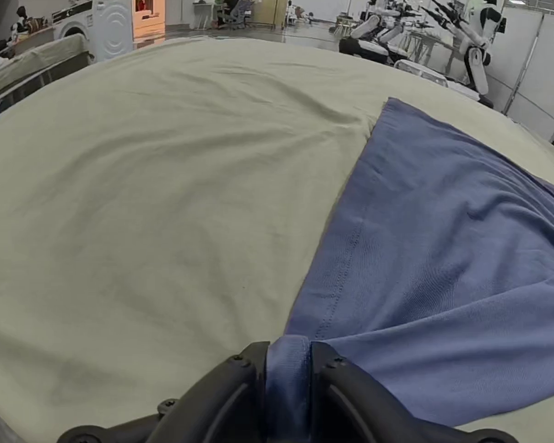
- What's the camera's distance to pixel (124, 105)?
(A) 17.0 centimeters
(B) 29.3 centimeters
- (B) 29.3 centimeters
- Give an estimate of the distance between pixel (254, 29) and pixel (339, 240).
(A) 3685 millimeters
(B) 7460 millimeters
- (B) 7460 millimeters
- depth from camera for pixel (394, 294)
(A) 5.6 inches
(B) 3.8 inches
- (A) 5.6 inches
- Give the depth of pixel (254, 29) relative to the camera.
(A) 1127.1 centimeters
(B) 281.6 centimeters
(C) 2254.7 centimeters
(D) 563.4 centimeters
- (D) 563.4 centimeters
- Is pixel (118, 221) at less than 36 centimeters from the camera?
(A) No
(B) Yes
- (B) Yes
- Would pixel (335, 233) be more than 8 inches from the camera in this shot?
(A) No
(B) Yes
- (A) No
